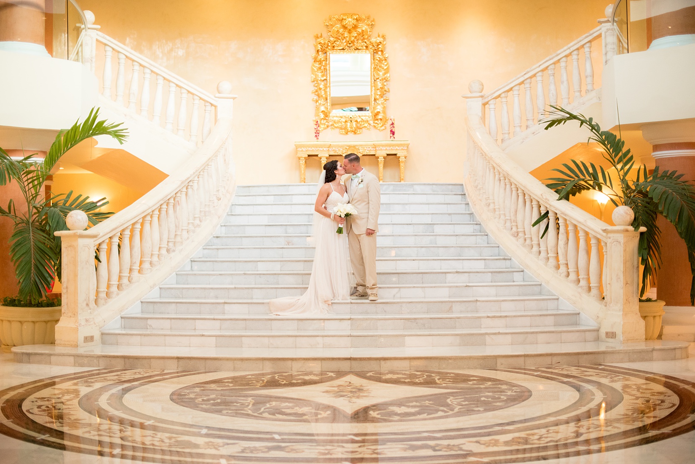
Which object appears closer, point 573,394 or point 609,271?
point 573,394

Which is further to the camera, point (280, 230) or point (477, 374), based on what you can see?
point (280, 230)

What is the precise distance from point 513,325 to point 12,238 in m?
4.85

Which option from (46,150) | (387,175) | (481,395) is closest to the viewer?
(481,395)

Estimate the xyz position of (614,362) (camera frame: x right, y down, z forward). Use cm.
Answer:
(223, 109, 545)

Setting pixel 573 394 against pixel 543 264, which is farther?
pixel 543 264

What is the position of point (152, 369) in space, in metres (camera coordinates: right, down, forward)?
(-1.57, 1.11, 5.24)

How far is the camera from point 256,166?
1236 centimetres

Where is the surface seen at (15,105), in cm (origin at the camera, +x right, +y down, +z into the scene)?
(-349, -133, 686)

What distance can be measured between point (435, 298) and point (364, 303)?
81 cm

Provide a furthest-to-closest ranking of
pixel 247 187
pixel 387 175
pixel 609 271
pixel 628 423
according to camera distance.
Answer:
pixel 387 175 → pixel 247 187 → pixel 609 271 → pixel 628 423

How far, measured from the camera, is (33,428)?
3574mm

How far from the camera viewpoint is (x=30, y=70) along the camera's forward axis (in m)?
6.95

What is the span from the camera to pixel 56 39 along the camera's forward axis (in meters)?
7.35

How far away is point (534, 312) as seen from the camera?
628 centimetres

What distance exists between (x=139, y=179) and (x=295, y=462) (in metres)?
7.38

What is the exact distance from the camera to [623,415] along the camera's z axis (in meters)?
3.75

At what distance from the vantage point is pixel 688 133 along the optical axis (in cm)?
696

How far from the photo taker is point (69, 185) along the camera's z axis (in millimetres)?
12147

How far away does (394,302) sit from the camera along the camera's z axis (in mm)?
6299

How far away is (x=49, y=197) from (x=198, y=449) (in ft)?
19.5

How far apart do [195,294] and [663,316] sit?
16.3 feet

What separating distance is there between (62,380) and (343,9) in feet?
31.1
